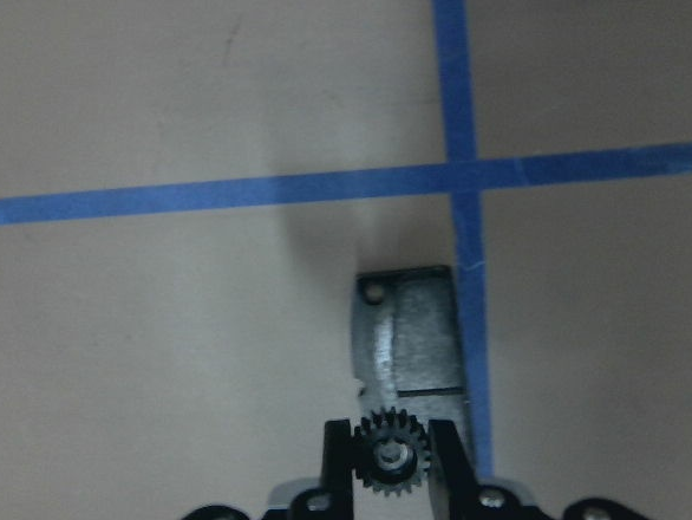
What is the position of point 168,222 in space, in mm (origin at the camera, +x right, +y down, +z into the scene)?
(-64, -13, 197)

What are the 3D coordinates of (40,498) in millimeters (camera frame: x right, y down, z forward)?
(-137, 107, 245)

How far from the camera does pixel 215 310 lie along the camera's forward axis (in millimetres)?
206

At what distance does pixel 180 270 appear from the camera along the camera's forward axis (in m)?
0.203

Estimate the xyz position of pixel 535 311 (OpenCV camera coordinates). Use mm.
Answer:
(68, 18, 195)

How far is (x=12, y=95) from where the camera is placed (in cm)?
18.8

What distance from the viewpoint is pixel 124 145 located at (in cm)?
19.0

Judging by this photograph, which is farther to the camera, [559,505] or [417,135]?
[559,505]

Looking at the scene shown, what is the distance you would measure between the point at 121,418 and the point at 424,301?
136 mm

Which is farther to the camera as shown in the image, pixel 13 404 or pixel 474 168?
pixel 13 404

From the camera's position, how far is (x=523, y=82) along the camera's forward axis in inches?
6.75

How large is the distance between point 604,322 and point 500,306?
37mm

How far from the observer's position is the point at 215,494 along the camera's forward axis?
0.235 m

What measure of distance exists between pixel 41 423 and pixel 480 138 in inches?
8.29

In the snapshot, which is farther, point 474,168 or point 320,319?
point 320,319

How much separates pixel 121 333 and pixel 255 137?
0.095 metres

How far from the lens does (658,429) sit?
0.206 meters

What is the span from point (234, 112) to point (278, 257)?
0.170 ft

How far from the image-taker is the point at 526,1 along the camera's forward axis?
164 millimetres

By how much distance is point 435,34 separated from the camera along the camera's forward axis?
0.169 meters

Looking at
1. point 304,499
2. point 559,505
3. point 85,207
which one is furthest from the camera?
point 559,505

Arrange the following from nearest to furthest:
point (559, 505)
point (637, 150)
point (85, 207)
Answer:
point (637, 150), point (85, 207), point (559, 505)
